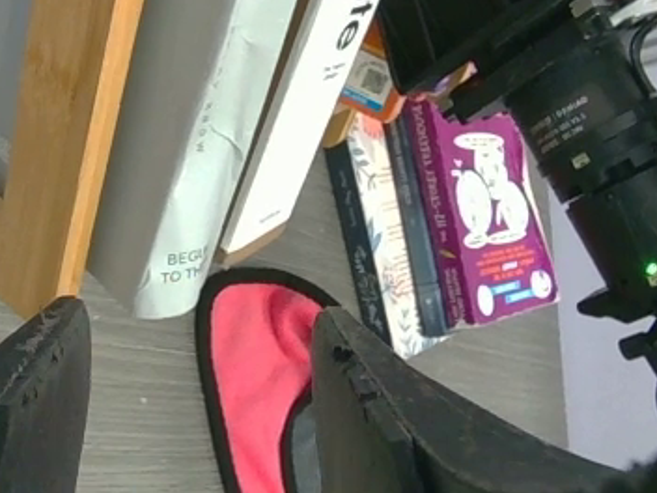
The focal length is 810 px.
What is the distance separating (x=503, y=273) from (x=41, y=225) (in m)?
0.470

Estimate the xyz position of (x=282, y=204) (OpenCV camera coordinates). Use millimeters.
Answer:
(-19, -16, 312)

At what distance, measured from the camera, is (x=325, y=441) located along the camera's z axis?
0.125m

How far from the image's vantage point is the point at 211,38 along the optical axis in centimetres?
21.0

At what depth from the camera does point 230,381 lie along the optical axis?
1.576 ft

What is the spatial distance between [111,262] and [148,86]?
0.203 ft

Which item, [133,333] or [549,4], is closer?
[549,4]

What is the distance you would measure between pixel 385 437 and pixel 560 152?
306mm

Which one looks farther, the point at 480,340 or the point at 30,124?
the point at 480,340

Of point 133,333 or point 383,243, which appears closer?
point 133,333

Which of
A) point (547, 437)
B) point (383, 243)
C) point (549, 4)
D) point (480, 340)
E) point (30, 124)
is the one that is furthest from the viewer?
point (547, 437)

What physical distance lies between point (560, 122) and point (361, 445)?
0.968ft

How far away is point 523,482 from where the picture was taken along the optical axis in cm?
6.8

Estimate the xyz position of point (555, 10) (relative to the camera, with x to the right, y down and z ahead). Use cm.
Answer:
(9.1, -9.7, 34.2)

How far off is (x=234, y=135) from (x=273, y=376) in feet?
0.948

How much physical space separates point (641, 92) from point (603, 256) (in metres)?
0.072

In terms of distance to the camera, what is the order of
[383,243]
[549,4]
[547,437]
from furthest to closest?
1. [547,437]
2. [383,243]
3. [549,4]

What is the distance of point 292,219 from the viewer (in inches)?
22.03

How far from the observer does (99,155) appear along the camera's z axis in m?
0.227

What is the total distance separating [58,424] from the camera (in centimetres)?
11.2

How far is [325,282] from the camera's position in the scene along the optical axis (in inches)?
22.84

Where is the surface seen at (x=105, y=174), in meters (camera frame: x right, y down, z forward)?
(-0.068, -0.022, 0.239)

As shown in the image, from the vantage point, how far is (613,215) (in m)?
0.367
